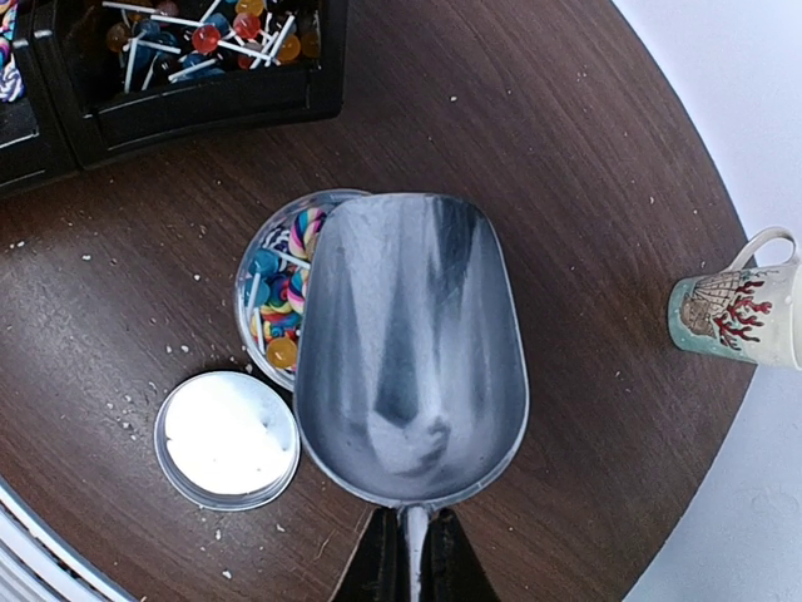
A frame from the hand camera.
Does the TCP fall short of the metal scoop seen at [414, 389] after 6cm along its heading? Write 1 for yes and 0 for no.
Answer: 0
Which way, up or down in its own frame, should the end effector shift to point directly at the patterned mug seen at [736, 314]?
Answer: down
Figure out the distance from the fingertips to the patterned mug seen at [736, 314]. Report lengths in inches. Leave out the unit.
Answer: 13.6
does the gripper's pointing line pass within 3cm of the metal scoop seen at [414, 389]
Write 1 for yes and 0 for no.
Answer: 1
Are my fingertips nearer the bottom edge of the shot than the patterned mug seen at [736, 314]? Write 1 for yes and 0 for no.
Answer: 1
